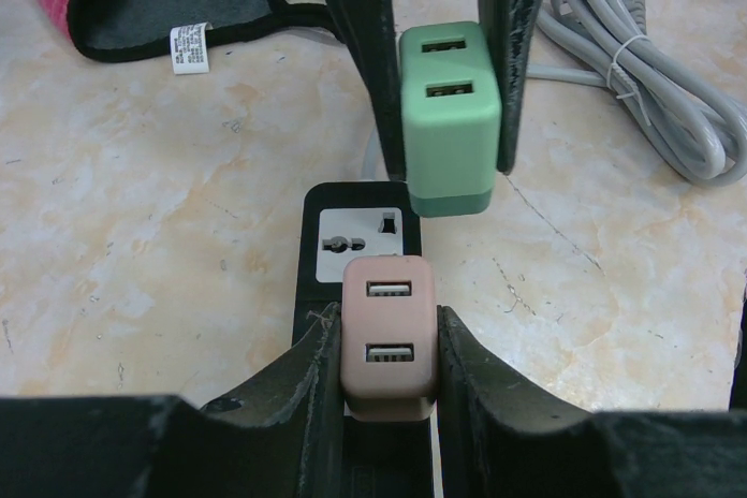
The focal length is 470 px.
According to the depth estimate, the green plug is twelve centimetres from the camera.
